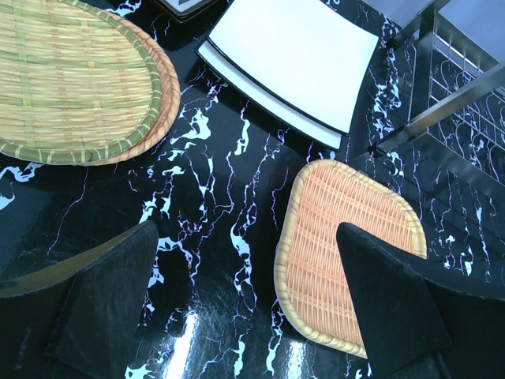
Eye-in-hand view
- A vertical line starts at the photo's centre and slides sideways. To cross the orange-tan woven plate @ <332, 193> before reaching a side edge, which way should it slide, left or right?
- Right
- Which way should the camera pan to bring the round wicker plate @ <81, 83> to the centre of the view, right or left?
- Left
